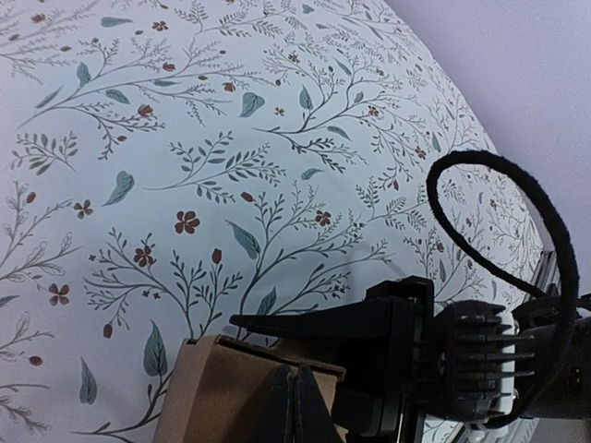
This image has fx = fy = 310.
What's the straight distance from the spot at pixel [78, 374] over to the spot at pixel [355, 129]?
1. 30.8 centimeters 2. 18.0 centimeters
1
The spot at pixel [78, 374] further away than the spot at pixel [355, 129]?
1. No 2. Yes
1
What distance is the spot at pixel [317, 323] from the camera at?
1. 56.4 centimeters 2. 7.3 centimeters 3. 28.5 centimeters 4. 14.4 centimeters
4
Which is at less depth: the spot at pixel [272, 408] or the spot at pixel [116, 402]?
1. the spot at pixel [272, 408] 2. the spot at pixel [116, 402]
1
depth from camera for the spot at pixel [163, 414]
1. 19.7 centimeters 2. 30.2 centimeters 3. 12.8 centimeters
3
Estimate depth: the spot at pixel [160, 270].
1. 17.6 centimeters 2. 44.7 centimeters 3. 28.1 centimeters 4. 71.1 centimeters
1
